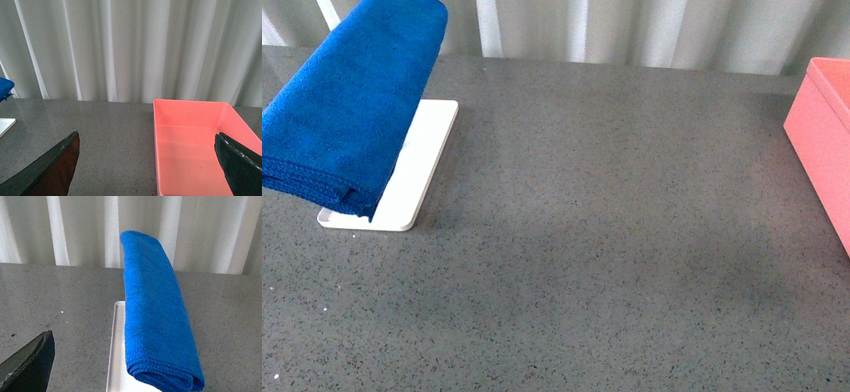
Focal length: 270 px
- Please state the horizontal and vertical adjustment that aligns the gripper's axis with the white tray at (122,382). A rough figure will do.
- left by 29 mm; down by 265 mm
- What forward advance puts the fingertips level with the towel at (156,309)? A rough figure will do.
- approx. 227 mm
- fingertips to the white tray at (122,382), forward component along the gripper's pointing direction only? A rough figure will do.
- approx. 206 mm
